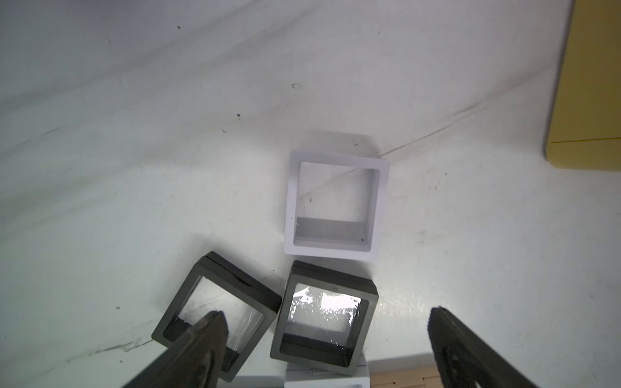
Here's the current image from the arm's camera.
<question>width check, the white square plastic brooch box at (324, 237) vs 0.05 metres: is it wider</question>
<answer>Yes.</answer>
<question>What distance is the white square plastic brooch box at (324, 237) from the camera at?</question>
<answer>It's roughly 171 millimetres from the lens.</answer>
